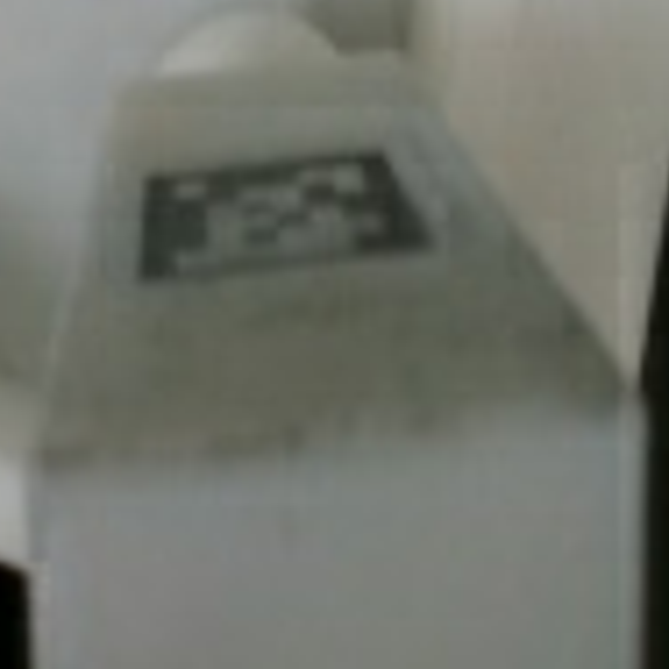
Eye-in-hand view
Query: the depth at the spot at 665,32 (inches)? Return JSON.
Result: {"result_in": 5.2}
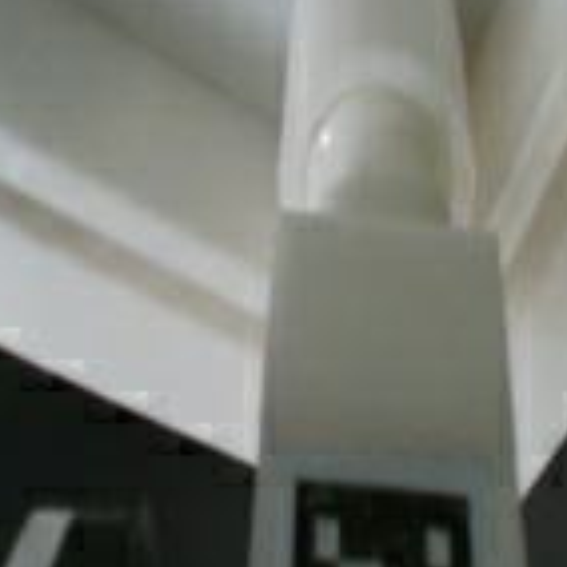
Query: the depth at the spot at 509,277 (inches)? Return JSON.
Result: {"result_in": 4.3}
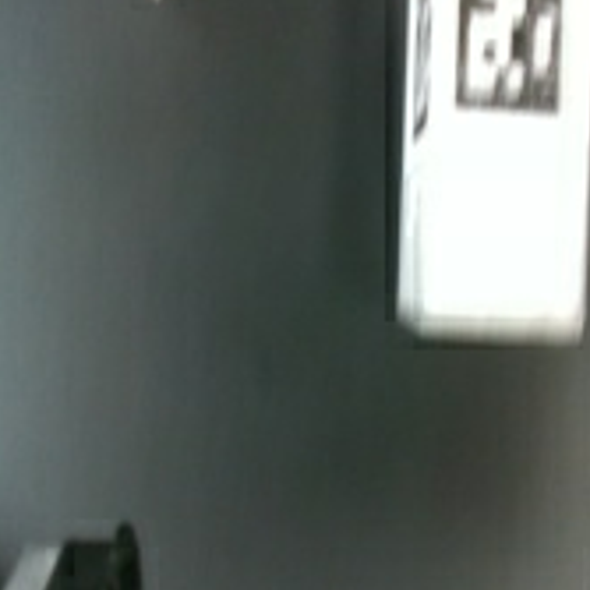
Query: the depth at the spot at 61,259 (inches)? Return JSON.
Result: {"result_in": 5.3}
